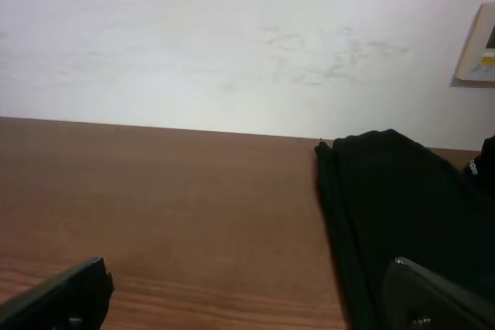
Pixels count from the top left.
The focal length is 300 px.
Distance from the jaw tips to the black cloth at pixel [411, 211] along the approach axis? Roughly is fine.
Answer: 26 cm.
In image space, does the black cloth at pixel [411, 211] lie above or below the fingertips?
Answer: Above.
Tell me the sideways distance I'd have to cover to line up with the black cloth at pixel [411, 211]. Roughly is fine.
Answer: Right: 22 cm.
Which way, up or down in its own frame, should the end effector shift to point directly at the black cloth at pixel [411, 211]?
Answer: Down.
